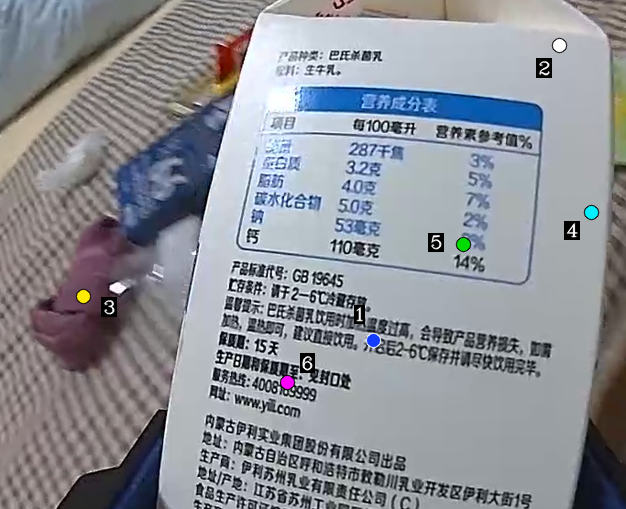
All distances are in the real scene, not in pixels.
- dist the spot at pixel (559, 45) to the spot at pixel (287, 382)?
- 0.075m
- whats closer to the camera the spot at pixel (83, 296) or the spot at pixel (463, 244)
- the spot at pixel (463, 244)
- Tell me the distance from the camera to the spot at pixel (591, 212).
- 0.081m
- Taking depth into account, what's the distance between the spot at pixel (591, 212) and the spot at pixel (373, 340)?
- 0.040m
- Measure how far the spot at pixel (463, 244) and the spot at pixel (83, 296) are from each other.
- 0.355m
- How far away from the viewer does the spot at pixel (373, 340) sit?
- 0.087m
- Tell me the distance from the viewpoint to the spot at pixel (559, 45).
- 0.088m
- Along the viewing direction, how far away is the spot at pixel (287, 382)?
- 0.089m
